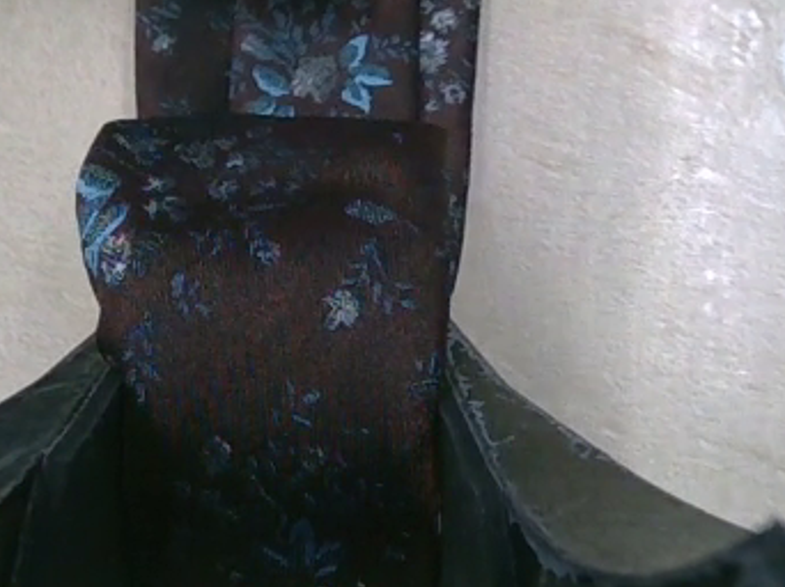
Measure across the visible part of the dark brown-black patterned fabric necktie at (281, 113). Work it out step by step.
Physical size ≈ 5.9 cm
Edges: (137, 103), (469, 128)
Size in the image = √((469 − 137)² + (128 − 103)²) = 333 px
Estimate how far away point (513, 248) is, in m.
0.18
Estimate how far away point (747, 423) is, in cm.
17.1
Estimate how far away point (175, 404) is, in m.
0.12
